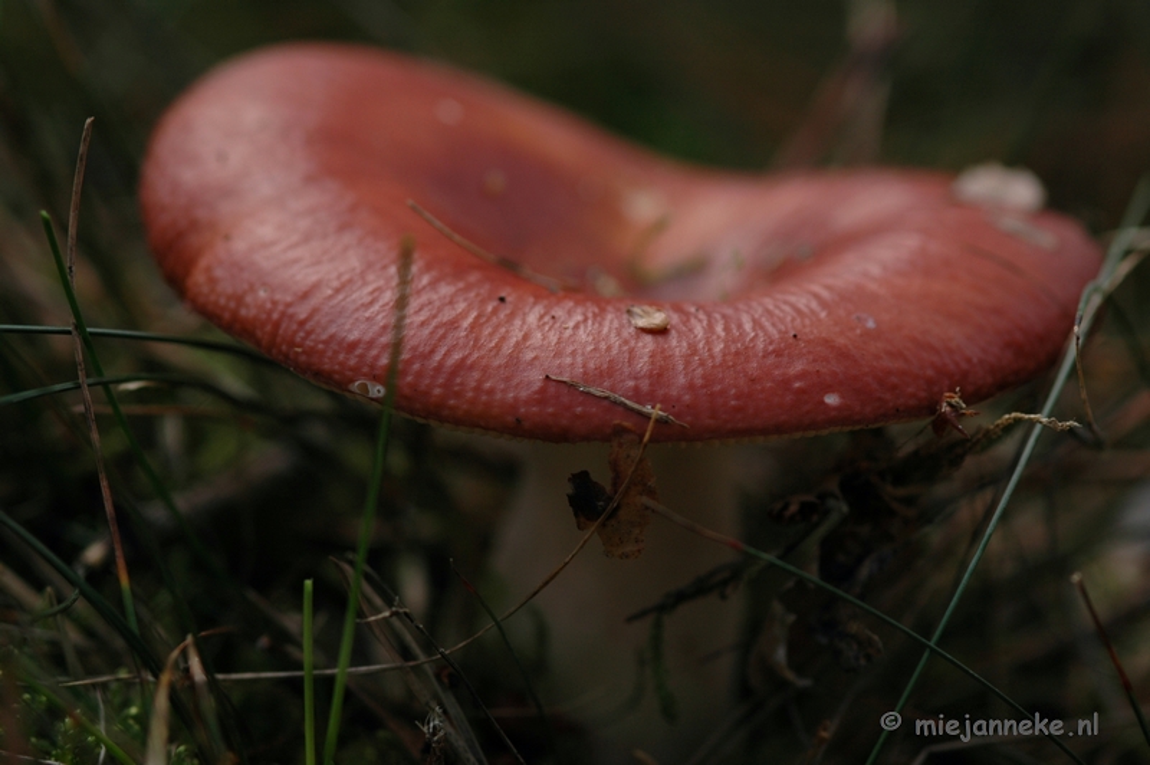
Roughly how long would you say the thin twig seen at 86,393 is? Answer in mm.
42 millimeters.
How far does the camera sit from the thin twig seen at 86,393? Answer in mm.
94 millimeters.
